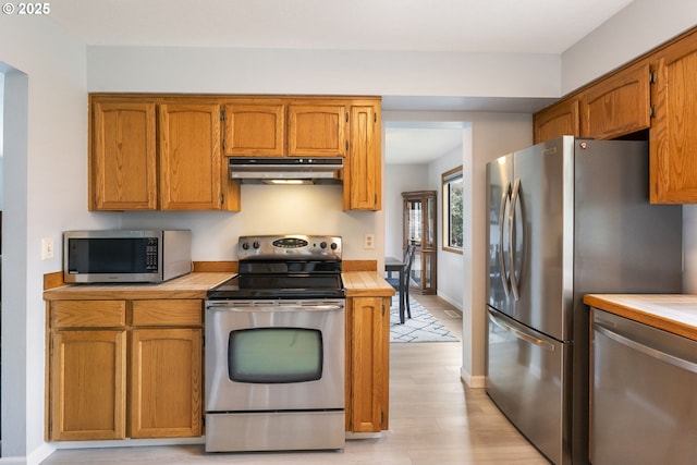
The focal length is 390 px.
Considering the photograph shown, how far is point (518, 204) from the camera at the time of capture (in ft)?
7.67

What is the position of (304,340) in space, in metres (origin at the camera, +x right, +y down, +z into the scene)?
(-0.25, 0.60, 2.18)

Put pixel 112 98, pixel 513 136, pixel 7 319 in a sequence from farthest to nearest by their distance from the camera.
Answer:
pixel 513 136 → pixel 112 98 → pixel 7 319

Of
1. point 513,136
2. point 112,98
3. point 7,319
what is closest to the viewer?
point 7,319

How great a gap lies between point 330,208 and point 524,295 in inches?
57.6

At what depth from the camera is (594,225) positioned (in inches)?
79.4

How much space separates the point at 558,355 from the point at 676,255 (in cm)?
82

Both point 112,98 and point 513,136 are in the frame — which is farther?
point 513,136

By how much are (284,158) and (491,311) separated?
1.80m

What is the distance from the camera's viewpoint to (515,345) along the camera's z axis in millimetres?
2416

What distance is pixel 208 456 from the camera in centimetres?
217

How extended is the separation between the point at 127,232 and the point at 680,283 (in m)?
3.09

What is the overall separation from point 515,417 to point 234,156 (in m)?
2.45

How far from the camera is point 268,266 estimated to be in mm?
2838

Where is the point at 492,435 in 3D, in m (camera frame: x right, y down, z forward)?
(0.88, 1.24, 2.38)

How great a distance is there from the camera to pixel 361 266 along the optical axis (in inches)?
117

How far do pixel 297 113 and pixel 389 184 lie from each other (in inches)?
202

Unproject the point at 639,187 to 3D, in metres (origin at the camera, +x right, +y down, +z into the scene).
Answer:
(1.51, -0.23, 2.02)

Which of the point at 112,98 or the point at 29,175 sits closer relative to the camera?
the point at 29,175

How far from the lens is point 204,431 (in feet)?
7.29

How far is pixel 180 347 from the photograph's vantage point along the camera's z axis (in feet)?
7.22

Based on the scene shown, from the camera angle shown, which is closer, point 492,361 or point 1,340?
point 1,340

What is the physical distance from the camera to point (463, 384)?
310 cm
